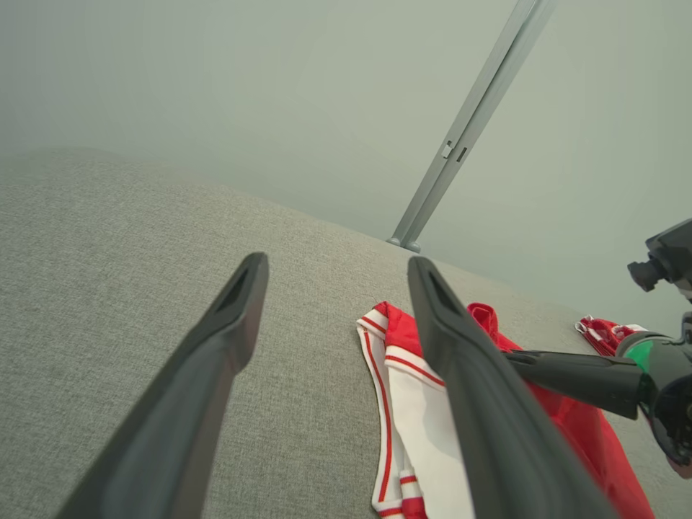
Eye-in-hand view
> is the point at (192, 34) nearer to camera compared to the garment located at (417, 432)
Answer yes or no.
no
